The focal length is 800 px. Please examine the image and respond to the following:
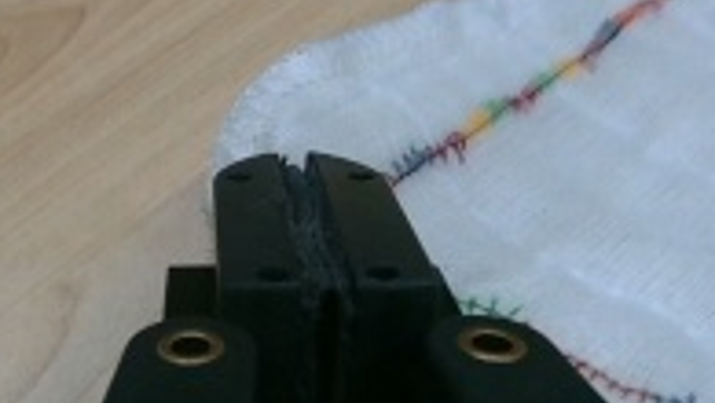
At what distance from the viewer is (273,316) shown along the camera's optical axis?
0.083 meters

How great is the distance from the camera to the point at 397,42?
0.587 ft

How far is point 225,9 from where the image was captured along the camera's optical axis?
0.196 m

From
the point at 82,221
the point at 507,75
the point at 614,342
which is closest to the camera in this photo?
the point at 614,342

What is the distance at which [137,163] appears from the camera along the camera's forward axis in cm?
16.5

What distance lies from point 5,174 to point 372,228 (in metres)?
0.100

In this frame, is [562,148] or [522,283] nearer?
[522,283]

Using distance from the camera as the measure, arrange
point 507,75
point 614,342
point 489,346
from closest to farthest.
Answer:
point 489,346 < point 614,342 < point 507,75

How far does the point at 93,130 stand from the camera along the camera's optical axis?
16.9 cm

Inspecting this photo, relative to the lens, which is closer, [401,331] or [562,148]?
[401,331]

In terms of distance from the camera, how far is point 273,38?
19.2 cm

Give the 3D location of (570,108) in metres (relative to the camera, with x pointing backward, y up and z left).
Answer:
(-0.177, 0.019, -0.044)

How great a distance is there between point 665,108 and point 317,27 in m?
0.079

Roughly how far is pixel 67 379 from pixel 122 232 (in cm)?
3.2

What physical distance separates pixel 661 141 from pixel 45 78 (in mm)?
134

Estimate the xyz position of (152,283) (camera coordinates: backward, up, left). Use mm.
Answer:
(-149, -16, 40)

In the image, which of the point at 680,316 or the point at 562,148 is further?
the point at 562,148

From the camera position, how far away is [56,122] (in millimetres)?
169

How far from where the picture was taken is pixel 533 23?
194 millimetres

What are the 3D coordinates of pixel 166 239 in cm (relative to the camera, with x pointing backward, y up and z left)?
(-15.6, -0.8, 3.8)

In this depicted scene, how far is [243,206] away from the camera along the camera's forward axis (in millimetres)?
99

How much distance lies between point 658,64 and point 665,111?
1.6 cm

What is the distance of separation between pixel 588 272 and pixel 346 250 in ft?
0.222
